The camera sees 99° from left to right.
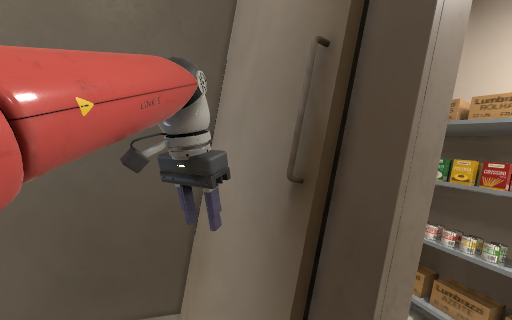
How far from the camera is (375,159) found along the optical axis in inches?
14.76

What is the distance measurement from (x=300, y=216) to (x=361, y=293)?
0.538 feet

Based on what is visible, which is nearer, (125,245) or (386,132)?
(386,132)

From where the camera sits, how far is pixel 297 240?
18.04 inches

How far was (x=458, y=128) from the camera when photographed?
1.661 meters

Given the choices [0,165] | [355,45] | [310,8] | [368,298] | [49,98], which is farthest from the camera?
[310,8]

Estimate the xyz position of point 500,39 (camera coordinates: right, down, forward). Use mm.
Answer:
(1956, -964, 1745)

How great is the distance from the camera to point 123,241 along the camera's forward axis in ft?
3.627

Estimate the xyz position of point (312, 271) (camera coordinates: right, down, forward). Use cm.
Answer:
(12.6, 24.9, 48.8)

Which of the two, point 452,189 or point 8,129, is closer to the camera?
point 8,129

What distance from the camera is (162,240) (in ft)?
3.889

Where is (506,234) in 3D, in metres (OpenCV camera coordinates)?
(1.786, 0.531, 1.555)

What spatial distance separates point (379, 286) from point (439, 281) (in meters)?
1.826

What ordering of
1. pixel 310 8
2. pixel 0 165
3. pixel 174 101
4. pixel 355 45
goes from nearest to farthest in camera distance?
pixel 0 165 → pixel 174 101 → pixel 355 45 → pixel 310 8

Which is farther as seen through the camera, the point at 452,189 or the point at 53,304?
the point at 452,189

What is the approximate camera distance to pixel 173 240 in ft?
3.971

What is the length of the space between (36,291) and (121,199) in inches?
20.27

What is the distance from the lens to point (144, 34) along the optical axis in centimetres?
105.7

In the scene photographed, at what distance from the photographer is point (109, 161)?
1047 mm

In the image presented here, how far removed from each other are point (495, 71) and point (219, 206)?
8.306 feet

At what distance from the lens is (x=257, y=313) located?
0.550 m

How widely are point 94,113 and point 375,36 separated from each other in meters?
0.476

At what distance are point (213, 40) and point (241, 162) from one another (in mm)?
794
